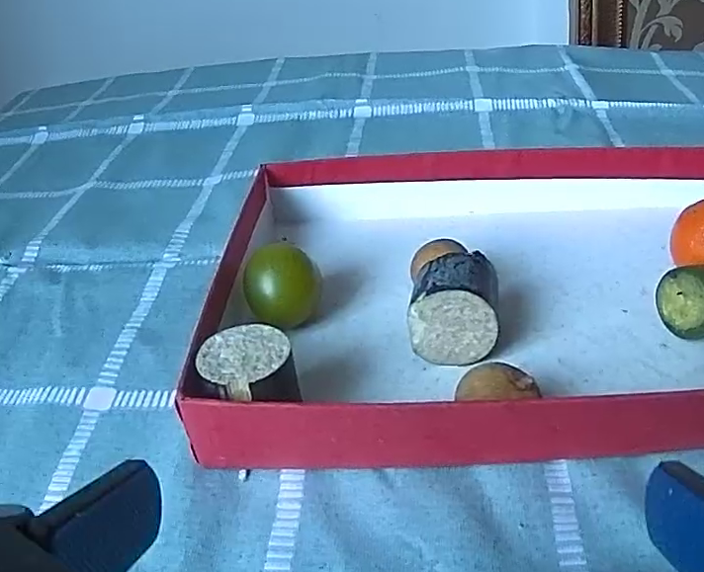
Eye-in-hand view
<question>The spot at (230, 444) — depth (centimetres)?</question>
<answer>About 24.1 cm.</answer>
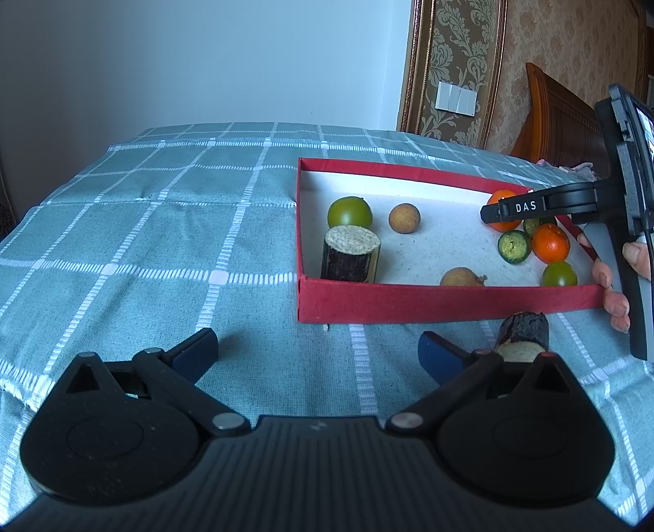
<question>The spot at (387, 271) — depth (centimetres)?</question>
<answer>About 21.1 cm.</answer>
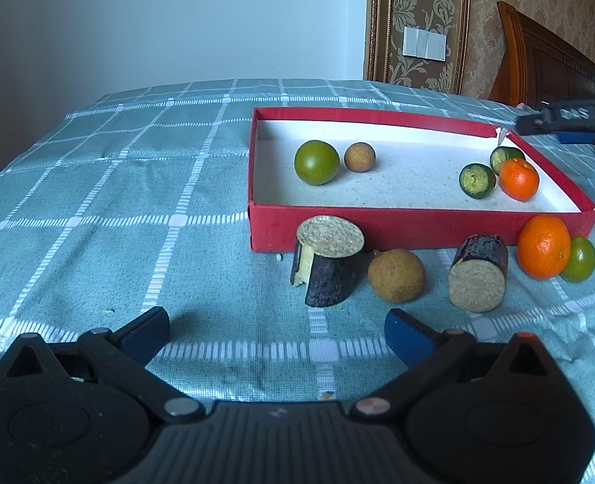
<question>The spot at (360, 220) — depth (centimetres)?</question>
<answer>About 17.7 cm.</answer>
